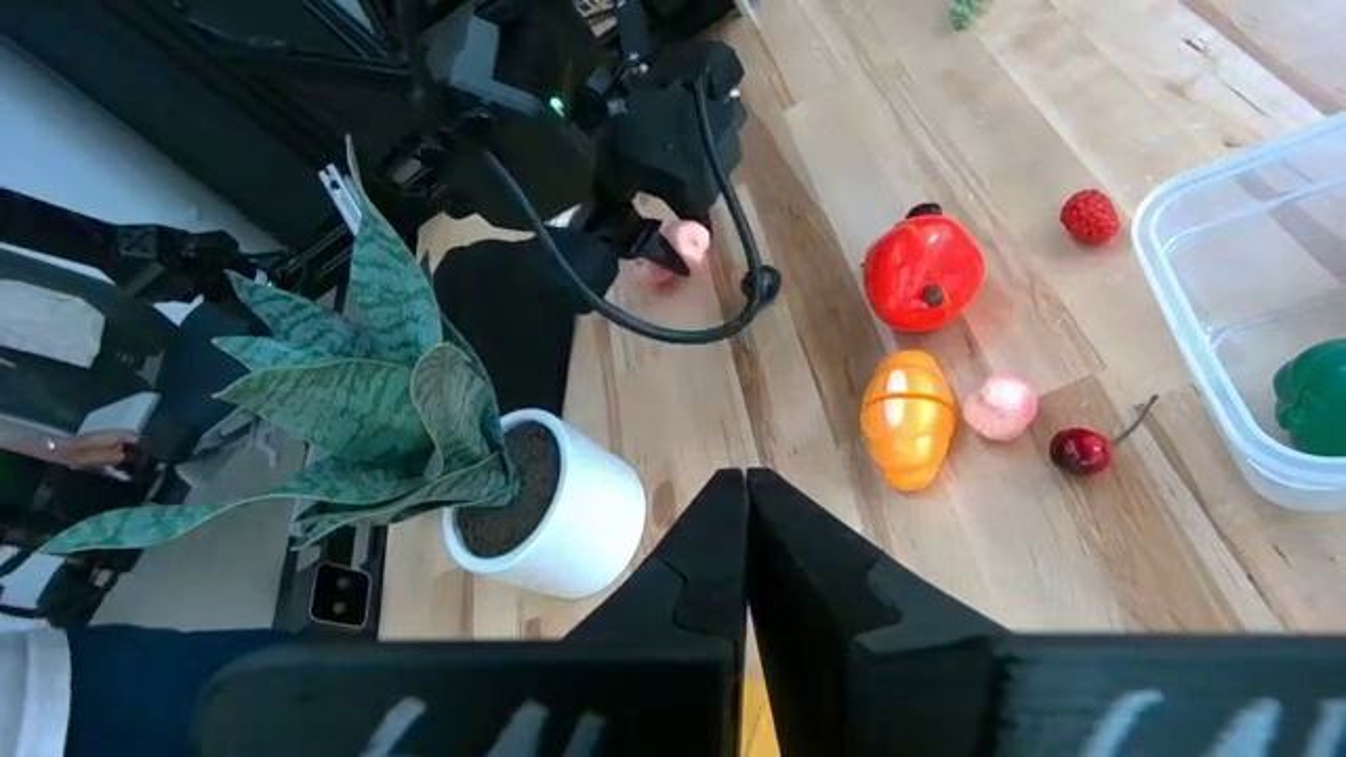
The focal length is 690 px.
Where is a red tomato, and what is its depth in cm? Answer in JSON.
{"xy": [924, 270], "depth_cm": 34.3}
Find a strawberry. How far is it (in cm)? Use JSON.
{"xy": [1088, 217], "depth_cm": 33.8}
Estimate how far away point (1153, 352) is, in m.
0.310
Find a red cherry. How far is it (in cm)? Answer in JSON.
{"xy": [1084, 446], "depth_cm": 29.1}
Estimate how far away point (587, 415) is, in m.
0.483
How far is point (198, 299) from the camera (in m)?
0.791
